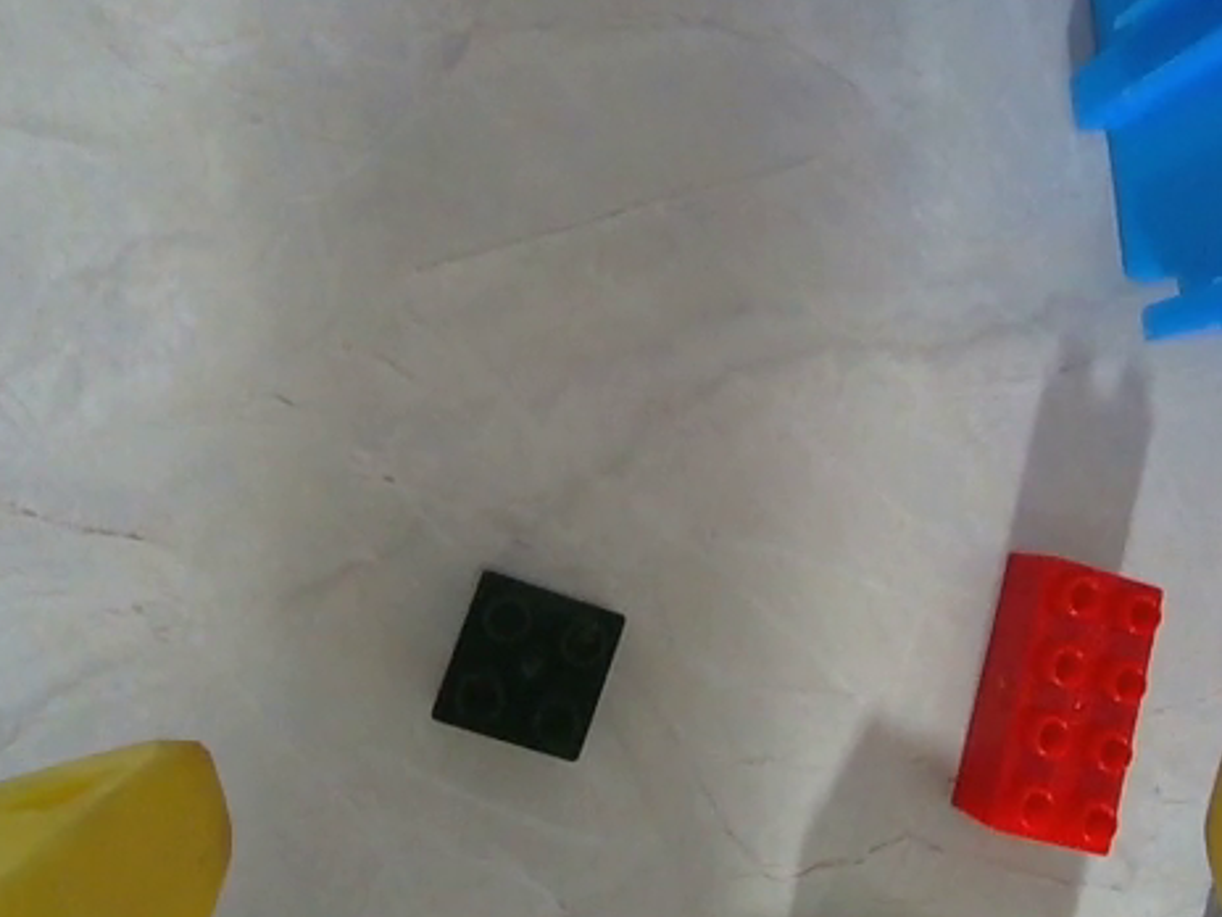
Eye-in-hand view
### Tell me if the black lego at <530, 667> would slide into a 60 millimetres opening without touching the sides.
Yes.

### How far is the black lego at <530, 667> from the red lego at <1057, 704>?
Around 119 millimetres.

